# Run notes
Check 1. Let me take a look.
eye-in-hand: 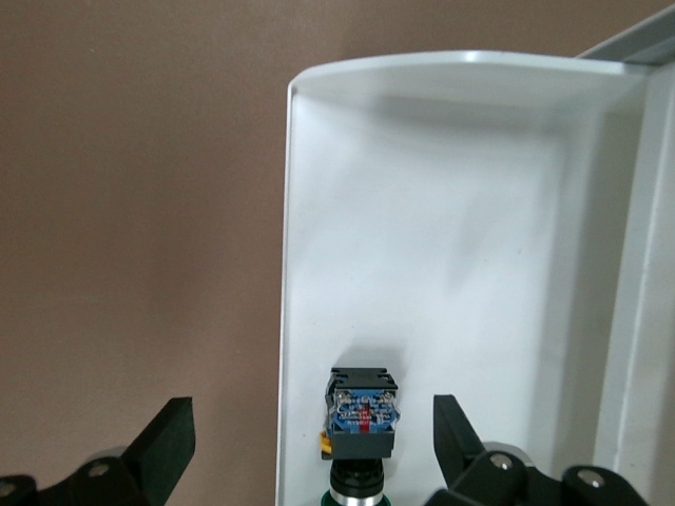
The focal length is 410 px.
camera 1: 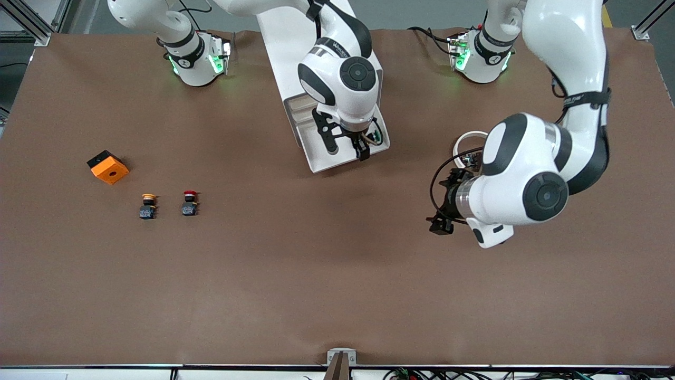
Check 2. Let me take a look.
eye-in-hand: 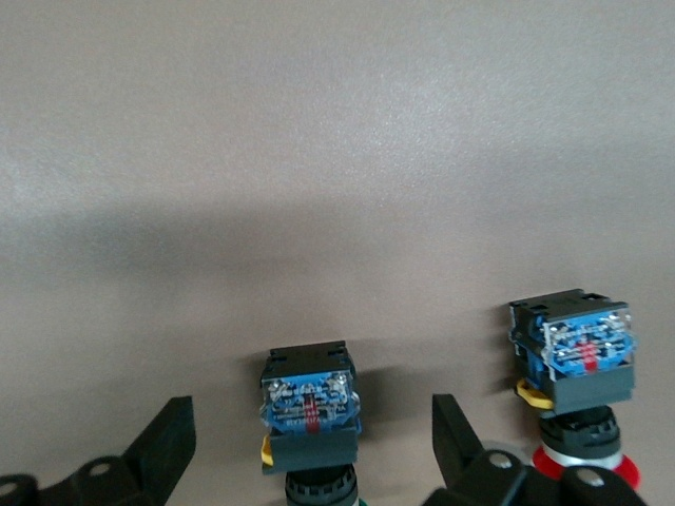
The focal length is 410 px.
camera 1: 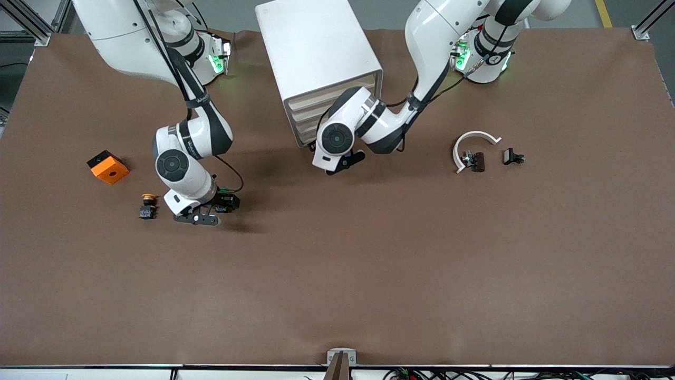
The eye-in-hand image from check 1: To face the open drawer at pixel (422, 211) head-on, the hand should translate 2.3 inches to the right and 3.0 inches up.
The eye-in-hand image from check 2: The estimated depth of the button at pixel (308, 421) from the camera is 5.8 inches.
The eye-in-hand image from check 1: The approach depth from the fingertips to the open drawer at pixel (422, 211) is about 2.9 inches.
